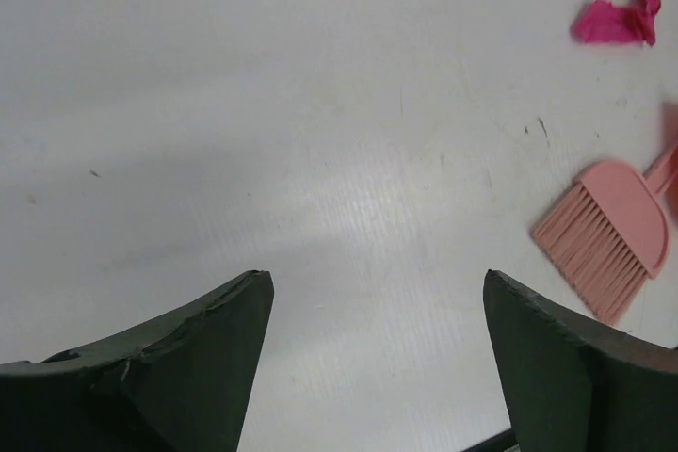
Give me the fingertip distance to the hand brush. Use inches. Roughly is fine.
around 11 inches

